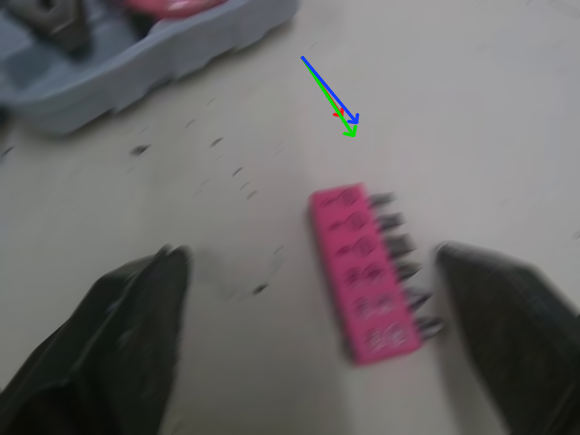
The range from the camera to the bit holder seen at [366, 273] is 9.0 centimetres.
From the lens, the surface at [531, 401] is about 6.3 centimetres away.
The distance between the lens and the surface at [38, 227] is 10.8 centimetres.
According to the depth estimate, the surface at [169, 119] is 12.7 centimetres from the camera.
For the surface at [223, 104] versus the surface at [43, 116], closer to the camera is the surface at [43, 116].
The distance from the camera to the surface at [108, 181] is 11.5 centimetres.
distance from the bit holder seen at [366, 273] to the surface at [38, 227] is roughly 9.9 centimetres
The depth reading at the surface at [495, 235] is 10.3 centimetres.
